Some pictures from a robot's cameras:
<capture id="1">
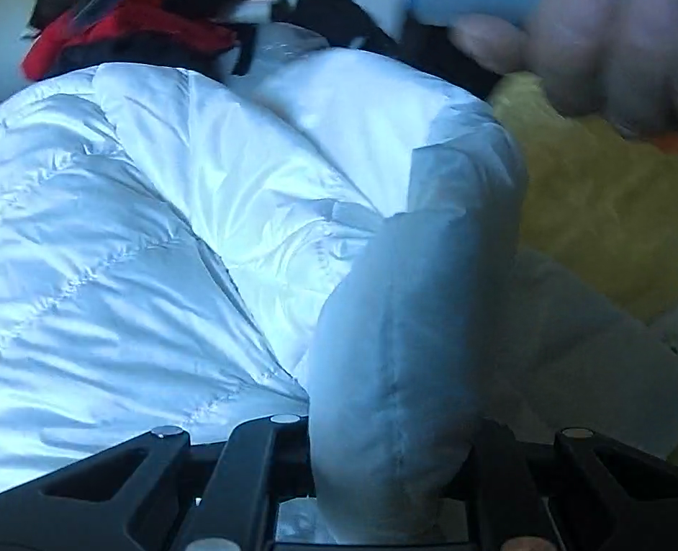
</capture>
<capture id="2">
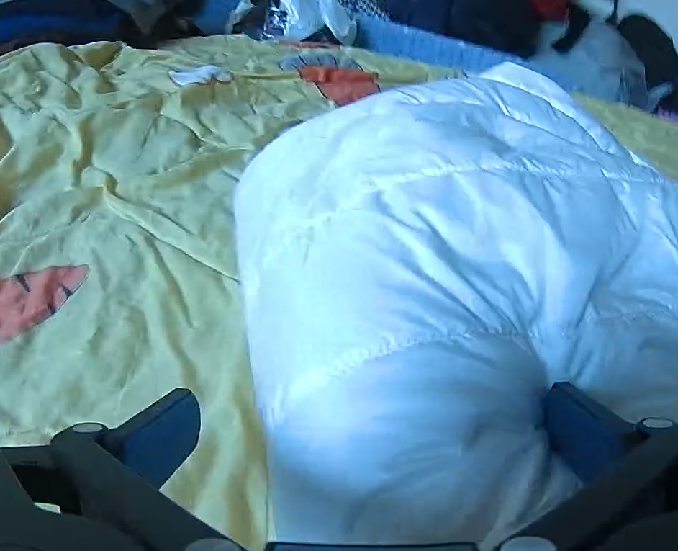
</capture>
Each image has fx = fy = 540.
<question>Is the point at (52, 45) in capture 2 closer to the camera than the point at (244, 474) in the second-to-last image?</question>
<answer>No</answer>
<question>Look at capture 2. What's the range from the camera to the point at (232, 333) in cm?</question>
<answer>23.5</answer>
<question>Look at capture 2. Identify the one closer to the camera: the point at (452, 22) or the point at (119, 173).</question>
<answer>point at (119, 173)</answer>
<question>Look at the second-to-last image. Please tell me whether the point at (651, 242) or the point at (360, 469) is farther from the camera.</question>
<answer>point at (651, 242)</answer>
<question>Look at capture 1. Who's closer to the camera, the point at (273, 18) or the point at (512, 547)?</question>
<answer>point at (512, 547)</answer>
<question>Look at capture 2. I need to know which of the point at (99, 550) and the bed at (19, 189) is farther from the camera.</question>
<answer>bed at (19, 189)</answer>
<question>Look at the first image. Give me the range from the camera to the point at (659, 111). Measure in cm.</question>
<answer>10.2</answer>
